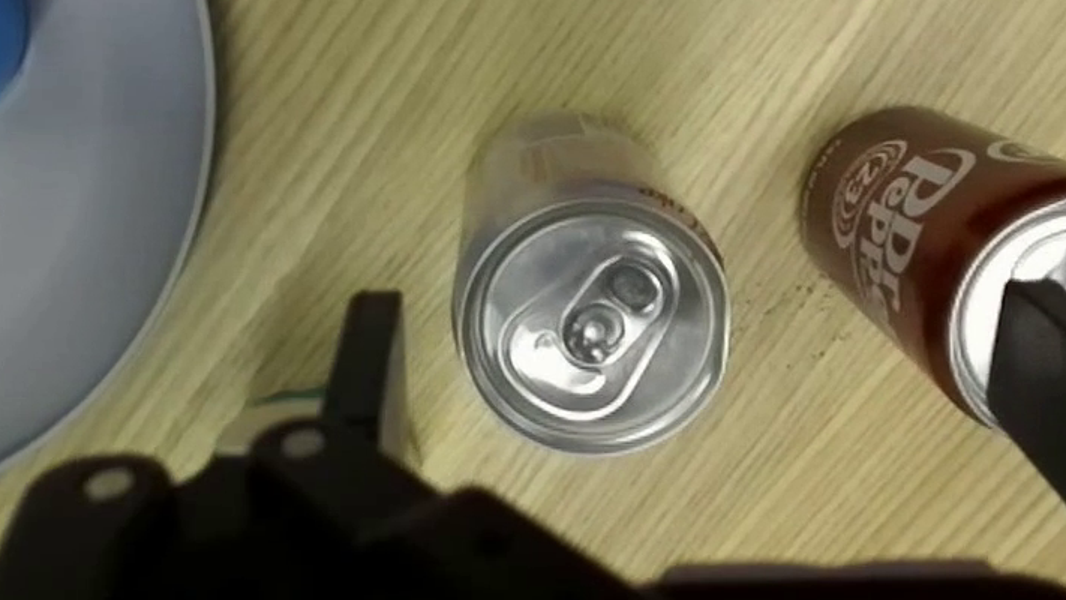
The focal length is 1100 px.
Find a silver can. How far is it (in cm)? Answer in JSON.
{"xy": [591, 323], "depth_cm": 21.6}
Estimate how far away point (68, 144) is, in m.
0.310
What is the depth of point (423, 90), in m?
0.312
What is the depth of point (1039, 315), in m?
0.148
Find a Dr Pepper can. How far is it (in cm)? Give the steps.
Position in the image: (921, 231)
Endpoints: (955, 405), (1051, 156)
Size in the image = √((1051 - 955)² + (405 - 156)²) = 267 px
Physical size ≈ 5.5 cm
Depth = focal length × physical size / size in the image = 1100 × 5.5 / 267 = 22.7 cm
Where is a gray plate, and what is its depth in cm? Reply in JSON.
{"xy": [126, 129], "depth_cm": 30.8}
